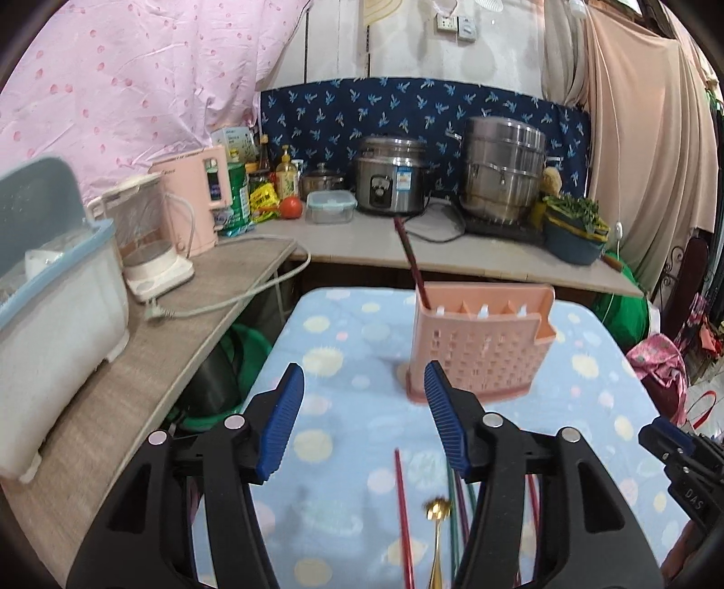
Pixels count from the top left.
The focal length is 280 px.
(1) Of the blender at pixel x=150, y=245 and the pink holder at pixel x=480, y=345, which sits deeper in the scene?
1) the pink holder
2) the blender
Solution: 2
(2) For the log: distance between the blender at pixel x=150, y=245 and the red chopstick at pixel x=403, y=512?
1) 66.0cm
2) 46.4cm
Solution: 1
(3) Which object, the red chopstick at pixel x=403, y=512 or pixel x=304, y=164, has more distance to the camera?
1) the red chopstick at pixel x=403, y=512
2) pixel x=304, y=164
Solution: 2
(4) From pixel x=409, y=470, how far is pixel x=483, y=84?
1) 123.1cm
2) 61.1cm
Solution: 1
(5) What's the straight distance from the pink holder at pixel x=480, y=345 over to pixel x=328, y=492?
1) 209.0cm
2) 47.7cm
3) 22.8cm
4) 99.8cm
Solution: 3
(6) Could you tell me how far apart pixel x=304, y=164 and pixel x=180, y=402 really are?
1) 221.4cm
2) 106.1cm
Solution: 2
